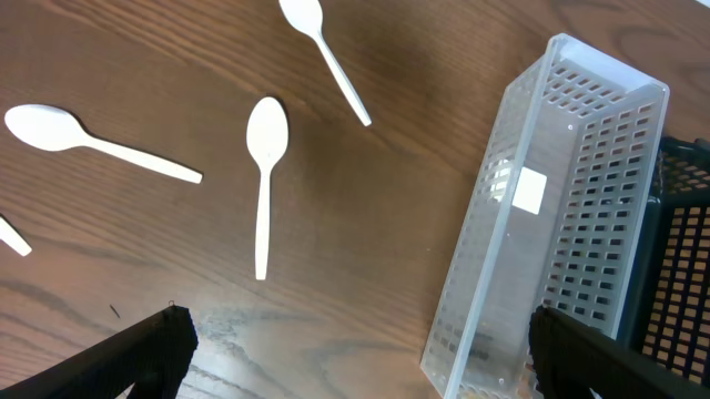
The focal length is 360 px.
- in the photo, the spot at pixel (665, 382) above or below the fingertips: below
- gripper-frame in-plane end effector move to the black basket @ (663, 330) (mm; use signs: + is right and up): (+315, -210)
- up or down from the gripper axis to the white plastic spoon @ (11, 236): down
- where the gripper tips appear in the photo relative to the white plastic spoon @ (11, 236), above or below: below
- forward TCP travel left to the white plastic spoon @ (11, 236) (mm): 181
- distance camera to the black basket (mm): 366
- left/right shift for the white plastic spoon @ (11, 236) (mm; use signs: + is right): -288
